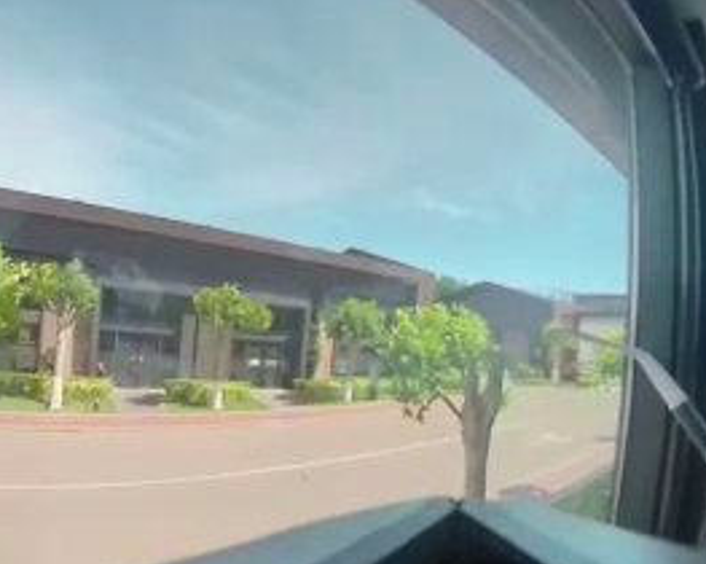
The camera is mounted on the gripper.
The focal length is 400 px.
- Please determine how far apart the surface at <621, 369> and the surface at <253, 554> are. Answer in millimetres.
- Looks like 569 millimetres.
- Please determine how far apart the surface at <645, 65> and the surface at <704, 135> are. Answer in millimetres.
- Looks like 148 millimetres.
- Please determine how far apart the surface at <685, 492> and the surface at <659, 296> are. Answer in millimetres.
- Looks like 290 millimetres.
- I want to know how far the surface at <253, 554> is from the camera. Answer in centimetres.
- I'd estimate 7.4 centimetres.
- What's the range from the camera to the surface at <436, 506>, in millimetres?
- Maybe 90 millimetres.
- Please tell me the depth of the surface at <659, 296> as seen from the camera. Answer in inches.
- The surface at <659, 296> sits about 17.9 inches away.
